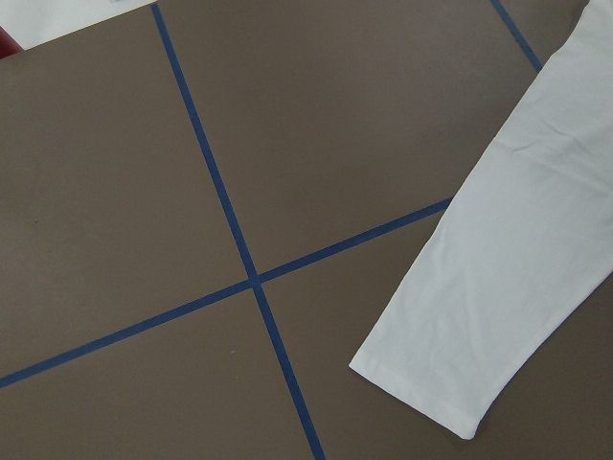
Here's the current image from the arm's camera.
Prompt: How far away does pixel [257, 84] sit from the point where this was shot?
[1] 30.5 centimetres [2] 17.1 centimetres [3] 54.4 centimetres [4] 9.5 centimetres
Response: [3] 54.4 centimetres

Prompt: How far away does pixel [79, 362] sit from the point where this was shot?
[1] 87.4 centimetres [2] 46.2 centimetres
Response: [2] 46.2 centimetres

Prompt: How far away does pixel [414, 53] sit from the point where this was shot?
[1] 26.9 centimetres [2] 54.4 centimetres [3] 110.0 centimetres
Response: [2] 54.4 centimetres

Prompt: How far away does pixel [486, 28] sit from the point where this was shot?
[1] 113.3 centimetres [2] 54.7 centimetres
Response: [2] 54.7 centimetres

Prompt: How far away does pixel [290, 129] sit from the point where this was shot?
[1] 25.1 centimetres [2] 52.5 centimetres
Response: [2] 52.5 centimetres

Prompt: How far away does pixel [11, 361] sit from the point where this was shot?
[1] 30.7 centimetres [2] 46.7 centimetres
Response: [2] 46.7 centimetres

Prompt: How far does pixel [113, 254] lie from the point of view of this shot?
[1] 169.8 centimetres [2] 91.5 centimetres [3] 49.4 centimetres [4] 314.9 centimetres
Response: [3] 49.4 centimetres

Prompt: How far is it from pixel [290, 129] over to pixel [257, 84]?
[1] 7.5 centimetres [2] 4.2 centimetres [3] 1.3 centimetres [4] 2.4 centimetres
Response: [1] 7.5 centimetres

